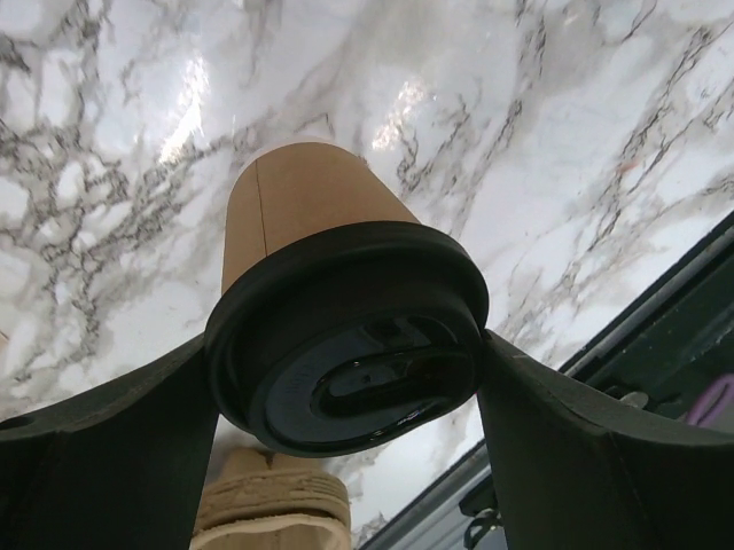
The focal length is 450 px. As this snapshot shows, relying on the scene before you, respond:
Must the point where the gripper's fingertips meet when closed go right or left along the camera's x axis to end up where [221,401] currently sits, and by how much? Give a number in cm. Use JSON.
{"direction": "left", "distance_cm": 3.4}

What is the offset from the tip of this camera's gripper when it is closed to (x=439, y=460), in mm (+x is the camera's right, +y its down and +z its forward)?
(67, 138, 240)

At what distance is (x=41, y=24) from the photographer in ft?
0.565

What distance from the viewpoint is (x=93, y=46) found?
179 millimetres

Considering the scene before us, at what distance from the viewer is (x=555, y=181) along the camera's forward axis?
9.83 inches

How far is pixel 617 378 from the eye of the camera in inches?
14.31

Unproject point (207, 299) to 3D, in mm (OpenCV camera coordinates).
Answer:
(-93, 11, 256)

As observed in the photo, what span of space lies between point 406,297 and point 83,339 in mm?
232

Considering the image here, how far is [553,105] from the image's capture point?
225 mm

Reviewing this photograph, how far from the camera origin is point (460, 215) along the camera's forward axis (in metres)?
0.252

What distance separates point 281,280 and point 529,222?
196 mm

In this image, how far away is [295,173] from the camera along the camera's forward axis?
0.158m

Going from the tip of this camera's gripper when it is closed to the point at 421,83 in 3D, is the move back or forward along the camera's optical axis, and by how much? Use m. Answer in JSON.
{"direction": "forward", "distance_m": 0.059}

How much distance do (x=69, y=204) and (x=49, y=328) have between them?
82 millimetres

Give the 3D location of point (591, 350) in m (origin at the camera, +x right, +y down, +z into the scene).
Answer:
(0.168, 0.053, 0.340)

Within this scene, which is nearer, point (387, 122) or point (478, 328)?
point (478, 328)

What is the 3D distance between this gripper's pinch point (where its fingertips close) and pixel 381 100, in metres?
0.120

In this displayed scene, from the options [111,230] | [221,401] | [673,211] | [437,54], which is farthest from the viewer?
[673,211]

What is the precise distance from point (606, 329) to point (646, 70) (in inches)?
7.08

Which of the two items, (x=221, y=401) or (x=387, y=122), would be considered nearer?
(x=221, y=401)

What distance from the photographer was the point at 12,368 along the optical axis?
0.261 m

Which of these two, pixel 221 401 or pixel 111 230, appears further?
pixel 111 230

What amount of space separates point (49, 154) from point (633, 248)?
327mm

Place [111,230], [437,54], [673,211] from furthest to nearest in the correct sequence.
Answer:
[673,211] > [111,230] > [437,54]

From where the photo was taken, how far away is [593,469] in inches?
2.64

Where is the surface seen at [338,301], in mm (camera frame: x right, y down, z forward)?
(-7, 5, 106)

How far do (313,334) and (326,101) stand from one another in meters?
0.140
